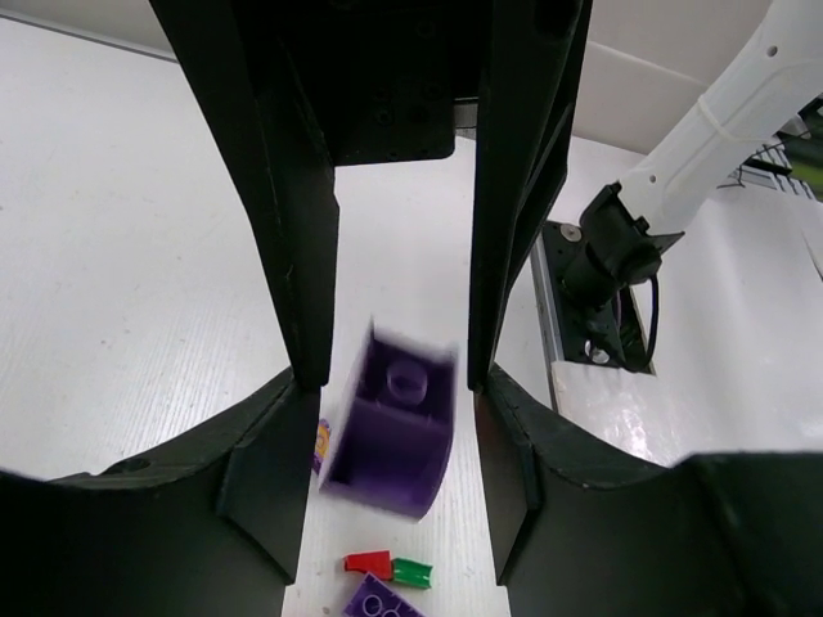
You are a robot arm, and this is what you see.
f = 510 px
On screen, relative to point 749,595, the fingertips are higher.
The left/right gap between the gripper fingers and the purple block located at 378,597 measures 2 centimetres to the left.
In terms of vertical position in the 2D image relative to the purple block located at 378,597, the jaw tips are further up.
